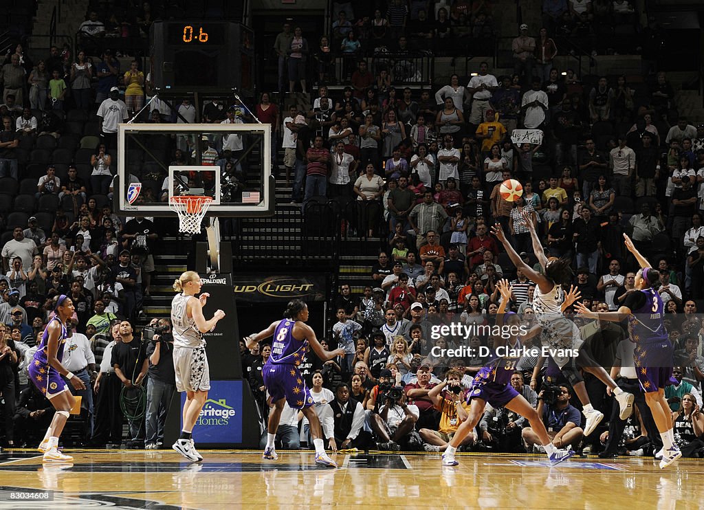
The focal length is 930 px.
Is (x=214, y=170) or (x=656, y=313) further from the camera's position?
(x=214, y=170)

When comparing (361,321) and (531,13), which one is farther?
(531,13)

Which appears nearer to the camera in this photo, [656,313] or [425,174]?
[656,313]

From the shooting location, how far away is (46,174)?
19078 millimetres

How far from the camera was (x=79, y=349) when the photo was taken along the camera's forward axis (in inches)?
547

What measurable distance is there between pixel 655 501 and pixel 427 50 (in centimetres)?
1571

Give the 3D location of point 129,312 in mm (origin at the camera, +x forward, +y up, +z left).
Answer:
(16016, -987, 3823)

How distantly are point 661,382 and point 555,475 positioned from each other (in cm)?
182

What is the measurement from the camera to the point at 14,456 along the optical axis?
11.2 m

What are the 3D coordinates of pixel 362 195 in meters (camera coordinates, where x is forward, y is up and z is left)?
(17.86, 1.14, -0.20)

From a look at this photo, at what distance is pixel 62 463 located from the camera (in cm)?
1023

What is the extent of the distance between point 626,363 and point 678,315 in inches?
76.9

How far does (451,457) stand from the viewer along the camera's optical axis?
1019 centimetres

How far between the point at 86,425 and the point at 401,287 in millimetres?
5353

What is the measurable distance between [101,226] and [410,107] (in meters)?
6.88

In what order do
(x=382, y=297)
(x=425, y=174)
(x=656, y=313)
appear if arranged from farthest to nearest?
(x=425, y=174) > (x=382, y=297) > (x=656, y=313)

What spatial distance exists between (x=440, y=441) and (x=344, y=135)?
8.02 meters

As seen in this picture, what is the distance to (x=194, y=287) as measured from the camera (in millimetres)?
10250

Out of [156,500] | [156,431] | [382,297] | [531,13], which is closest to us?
[156,500]

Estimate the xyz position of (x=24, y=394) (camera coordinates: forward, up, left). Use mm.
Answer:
(13547, -2034, 4763)

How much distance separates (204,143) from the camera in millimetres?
16188

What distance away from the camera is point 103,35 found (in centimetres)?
2244

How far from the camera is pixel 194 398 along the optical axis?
10.2m
